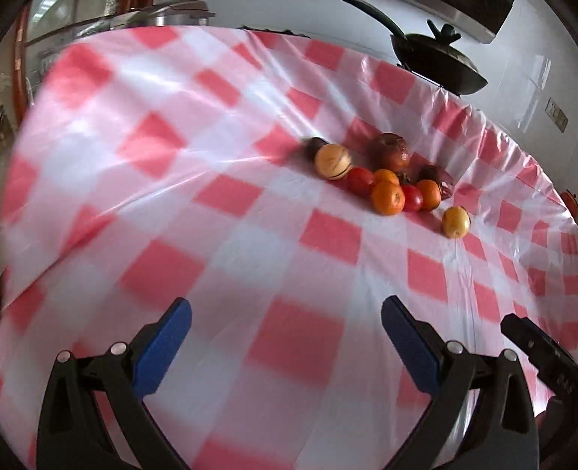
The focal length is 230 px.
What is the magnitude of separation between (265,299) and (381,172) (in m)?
0.218

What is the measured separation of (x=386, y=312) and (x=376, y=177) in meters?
0.216

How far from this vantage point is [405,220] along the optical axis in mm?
266

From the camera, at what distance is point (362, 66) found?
26.2 cm

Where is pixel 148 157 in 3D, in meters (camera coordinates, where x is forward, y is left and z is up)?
(0.184, 0.135, 0.075)

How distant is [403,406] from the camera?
0.386 ft

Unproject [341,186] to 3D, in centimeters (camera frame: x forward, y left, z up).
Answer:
(28.3, -6.7, 6.1)

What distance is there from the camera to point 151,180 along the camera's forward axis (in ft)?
0.632

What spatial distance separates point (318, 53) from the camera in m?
0.271

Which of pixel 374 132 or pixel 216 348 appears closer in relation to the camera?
pixel 216 348

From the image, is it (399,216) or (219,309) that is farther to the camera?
(399,216)

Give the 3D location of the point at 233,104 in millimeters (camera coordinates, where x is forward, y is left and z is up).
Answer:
(220, 61, 144)

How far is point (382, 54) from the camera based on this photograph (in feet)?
2.026

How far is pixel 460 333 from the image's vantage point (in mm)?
167

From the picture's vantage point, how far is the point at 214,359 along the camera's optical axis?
12.5cm

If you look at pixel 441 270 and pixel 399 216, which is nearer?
pixel 441 270

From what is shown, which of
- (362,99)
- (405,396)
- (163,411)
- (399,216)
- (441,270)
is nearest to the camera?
(163,411)

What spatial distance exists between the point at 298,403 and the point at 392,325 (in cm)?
7.7

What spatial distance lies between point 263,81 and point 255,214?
19.2cm

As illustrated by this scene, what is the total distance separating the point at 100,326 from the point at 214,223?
5.21 inches

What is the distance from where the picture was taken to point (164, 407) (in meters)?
0.094

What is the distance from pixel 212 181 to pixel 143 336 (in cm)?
19.9

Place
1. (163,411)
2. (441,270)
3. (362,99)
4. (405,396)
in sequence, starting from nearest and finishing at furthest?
(163,411) < (405,396) < (441,270) < (362,99)
